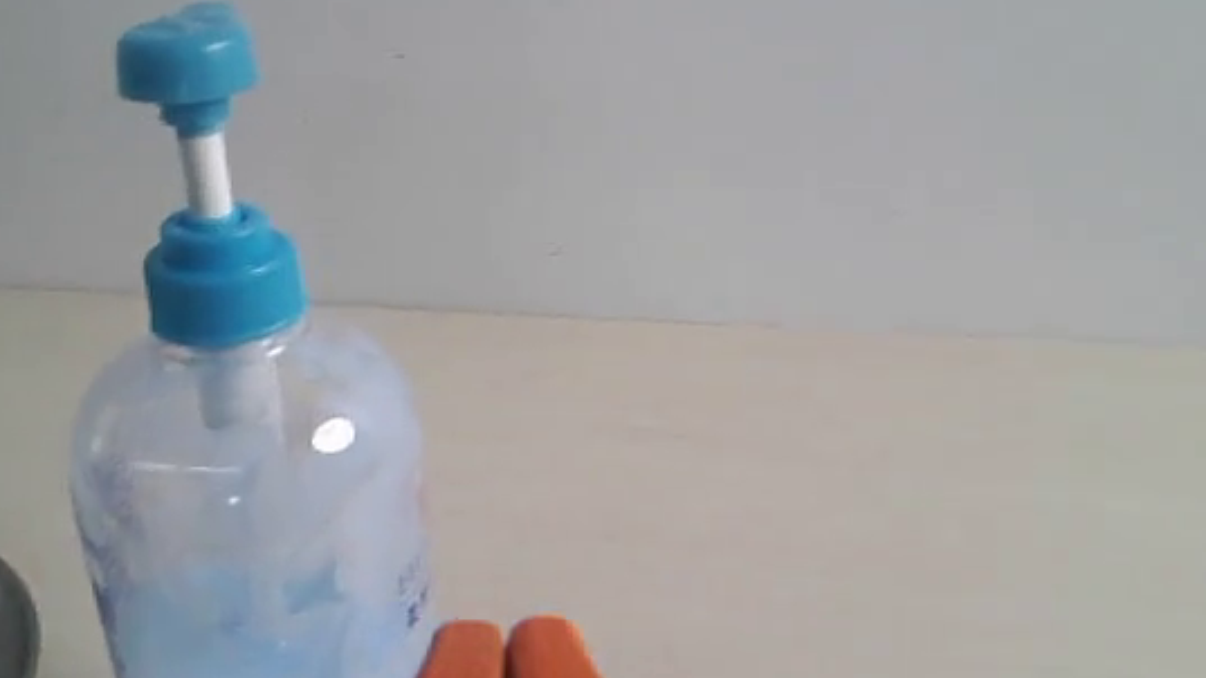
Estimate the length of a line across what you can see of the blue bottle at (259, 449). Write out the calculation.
Physical size ≈ 8.2 cm
Edge pixels: (73, 498), (412, 410)
Size in pixels = √((412 - 73)² + (498 - 410)²) = 350 px
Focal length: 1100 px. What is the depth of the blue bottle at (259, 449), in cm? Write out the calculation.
Depth = focal length × physical size / size in pixels = 1100 × 8.2 / 350 = 25.8 cm
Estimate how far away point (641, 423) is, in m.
0.605
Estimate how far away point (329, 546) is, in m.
0.262
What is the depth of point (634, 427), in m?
0.600
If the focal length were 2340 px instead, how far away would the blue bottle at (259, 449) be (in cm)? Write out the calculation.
Depth = focal length × physical size / size in pixels = 2340 × 8.2 / 350 = 54.8 cm
